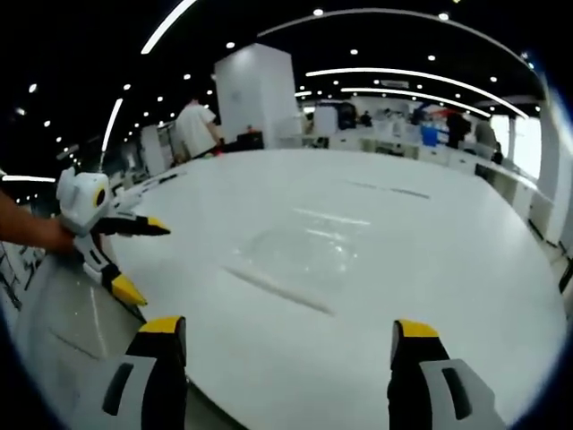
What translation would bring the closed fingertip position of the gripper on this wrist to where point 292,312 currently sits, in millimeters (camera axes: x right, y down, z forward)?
(-5, 40, 71)

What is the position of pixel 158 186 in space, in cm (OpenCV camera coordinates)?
(-72.3, -22.8, 86.8)

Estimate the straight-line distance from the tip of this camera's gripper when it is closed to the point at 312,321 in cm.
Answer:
7.5

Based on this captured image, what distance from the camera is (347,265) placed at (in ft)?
0.828

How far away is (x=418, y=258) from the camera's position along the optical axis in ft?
0.785

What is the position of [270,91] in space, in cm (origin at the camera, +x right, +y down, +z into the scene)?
(-21.8, -182.1, 206.9)

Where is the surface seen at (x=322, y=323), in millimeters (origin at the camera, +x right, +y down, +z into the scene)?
(38, 102, 180)

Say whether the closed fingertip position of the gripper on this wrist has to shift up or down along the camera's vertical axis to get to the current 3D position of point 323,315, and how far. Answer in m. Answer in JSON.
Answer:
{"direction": "down", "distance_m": 0.042}

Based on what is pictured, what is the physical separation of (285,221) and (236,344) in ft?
0.825

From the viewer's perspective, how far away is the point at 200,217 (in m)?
0.439

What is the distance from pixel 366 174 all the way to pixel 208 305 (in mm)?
623

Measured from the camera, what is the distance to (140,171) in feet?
12.533

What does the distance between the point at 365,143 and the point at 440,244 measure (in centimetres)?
230.1

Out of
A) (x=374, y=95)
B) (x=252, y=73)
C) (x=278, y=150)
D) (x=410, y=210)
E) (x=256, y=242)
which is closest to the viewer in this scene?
(x=256, y=242)

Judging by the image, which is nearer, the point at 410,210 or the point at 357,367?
the point at 357,367

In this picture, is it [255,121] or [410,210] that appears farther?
[255,121]

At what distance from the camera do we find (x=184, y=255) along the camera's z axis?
12.09 inches

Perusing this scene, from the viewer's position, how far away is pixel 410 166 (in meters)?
0.712

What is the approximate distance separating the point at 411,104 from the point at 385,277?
5666 mm

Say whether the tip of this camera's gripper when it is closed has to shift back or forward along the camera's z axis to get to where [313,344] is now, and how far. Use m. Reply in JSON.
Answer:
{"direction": "forward", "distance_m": 0.034}

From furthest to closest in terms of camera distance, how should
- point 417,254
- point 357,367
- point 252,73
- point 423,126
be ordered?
1. point 252,73
2. point 423,126
3. point 417,254
4. point 357,367

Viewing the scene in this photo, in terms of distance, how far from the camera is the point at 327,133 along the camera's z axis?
2.131m

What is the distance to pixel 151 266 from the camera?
285 mm

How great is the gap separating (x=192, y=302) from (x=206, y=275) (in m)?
0.052

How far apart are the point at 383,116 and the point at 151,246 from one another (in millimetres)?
5656

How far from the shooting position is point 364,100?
406.8 cm

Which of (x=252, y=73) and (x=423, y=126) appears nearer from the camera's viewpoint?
(x=423, y=126)
